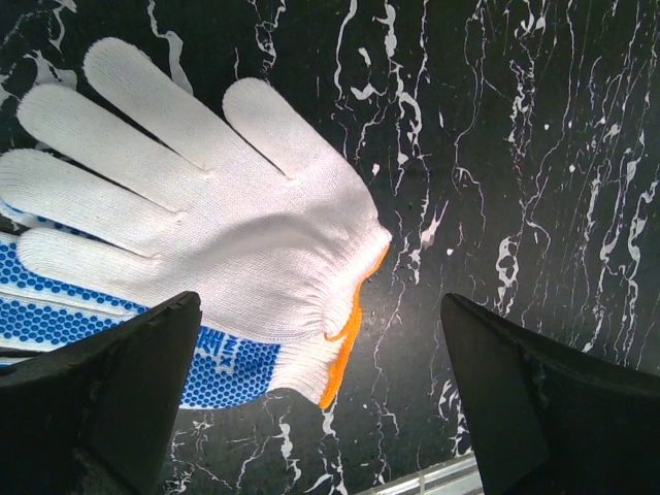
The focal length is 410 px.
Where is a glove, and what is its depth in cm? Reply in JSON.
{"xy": [269, 229], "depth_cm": 22.6}
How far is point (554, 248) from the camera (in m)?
0.349
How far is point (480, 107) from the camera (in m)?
0.284
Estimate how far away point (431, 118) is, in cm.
27.0
